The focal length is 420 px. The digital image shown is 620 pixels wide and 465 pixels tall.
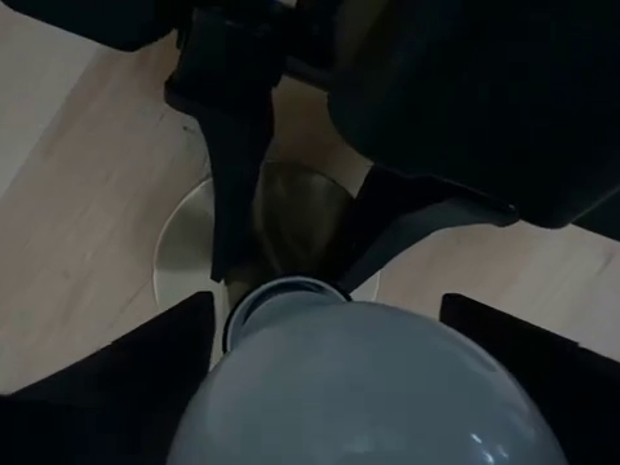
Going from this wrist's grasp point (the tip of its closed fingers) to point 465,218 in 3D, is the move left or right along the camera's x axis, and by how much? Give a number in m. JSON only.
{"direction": "right", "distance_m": 0.044}

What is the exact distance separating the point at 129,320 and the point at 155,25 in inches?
5.37

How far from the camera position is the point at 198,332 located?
0.092m

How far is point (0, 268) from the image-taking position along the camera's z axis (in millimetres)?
169

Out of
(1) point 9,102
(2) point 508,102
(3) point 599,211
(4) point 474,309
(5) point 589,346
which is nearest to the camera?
(2) point 508,102

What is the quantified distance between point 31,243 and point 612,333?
298 millimetres

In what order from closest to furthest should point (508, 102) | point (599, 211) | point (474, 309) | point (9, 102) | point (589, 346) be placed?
point (508, 102) → point (474, 309) → point (599, 211) → point (9, 102) → point (589, 346)

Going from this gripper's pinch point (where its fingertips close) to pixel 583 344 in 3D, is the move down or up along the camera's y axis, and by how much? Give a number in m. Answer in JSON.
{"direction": "down", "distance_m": 0.042}

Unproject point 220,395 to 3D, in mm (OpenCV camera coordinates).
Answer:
(-13, 24, 60)

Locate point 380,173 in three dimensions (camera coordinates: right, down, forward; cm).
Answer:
(2.5, -2.1, 15.3)

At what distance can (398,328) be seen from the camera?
0.063 meters

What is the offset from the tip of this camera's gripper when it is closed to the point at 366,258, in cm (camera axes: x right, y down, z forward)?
(1.5, -1.0, 3.5)

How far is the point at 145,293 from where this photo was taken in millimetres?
184

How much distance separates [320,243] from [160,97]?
91 millimetres

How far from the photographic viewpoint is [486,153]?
61mm

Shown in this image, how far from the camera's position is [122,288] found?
0.181m

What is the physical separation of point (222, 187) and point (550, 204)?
0.095 m

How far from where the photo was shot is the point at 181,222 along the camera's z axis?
7.12 inches

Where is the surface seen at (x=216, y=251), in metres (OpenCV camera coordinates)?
(-0.035, 0.007, 0.156)

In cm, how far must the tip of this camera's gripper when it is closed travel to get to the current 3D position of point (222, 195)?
5.3

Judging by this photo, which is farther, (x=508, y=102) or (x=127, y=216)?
(x=127, y=216)

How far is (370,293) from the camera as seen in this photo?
0.676ft

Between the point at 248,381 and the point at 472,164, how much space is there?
0.147ft

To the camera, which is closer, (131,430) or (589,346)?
(131,430)

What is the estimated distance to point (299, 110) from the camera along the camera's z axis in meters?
0.181

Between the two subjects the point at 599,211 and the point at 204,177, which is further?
the point at 204,177

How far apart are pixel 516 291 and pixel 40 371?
0.234 m
